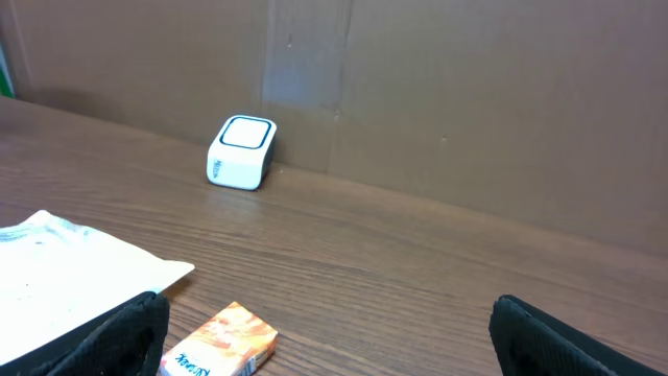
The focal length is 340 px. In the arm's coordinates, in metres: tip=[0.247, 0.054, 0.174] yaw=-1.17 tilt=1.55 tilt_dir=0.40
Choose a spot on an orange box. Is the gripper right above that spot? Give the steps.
Orange box: pixel (231, 345)
Where the gripper would land: below the image
Gap right in the image ≈ -0.056 m
Gap up in the image ≈ 0.109 m
Image right, in the arm's axes = (cos(yaw), sin(yaw)) = (cos(-1.17), sin(-1.17)) = (0.390, -0.921)
Image up, in the arm's axes = (-sin(yaw), cos(yaw)) = (0.921, 0.390)
Move = gap right × image right + gap up × image up = -0.056 × (0.390, -0.921) + 0.109 × (0.921, 0.390) = (0.079, 0.094) m
Goal = tip + move = (0.247, 0.054) + (0.079, 0.094) = (0.326, 0.148) m
Distance to move = √(0.079² + 0.094²) = 0.123 m
Lined up (within 0.02 m)? 0.123 ≥ 0.02, so no
